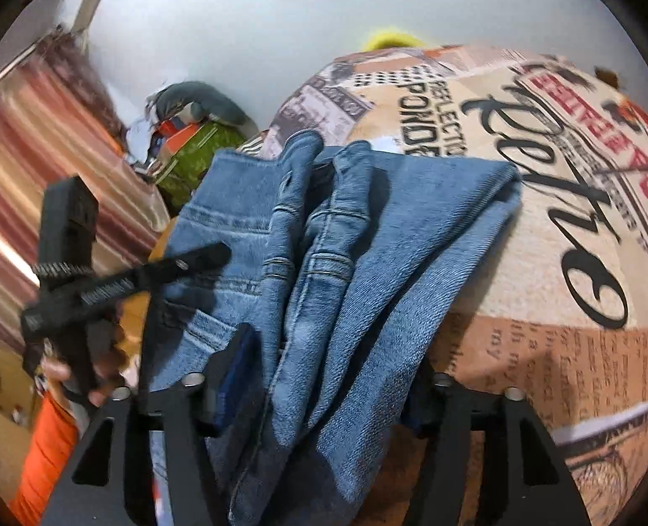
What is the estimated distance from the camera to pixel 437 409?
0.066m

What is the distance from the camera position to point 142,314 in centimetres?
52.8

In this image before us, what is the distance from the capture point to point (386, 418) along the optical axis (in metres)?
0.080

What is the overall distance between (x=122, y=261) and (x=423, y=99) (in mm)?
1661

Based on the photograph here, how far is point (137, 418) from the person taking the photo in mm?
56

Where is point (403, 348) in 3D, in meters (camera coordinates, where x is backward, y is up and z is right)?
(-0.089, -0.032, 0.030)

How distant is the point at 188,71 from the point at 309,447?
5.781ft

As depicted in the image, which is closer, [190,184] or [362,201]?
[362,201]

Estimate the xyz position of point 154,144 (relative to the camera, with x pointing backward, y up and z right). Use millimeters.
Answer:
(-1249, 759, -1063)

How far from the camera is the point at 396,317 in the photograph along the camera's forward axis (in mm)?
98

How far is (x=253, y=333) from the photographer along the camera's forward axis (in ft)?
0.349

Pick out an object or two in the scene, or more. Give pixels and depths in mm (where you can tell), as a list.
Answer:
- striped curtain (58, 165)
- pants (365, 249): 117 mm

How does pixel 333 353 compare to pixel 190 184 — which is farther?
pixel 190 184

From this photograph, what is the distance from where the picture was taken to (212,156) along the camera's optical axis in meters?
1.268

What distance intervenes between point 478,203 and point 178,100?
62.62 inches

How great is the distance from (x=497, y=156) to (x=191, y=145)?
1.420 metres

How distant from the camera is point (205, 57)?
0.983m

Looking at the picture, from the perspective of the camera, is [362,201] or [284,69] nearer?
[362,201]
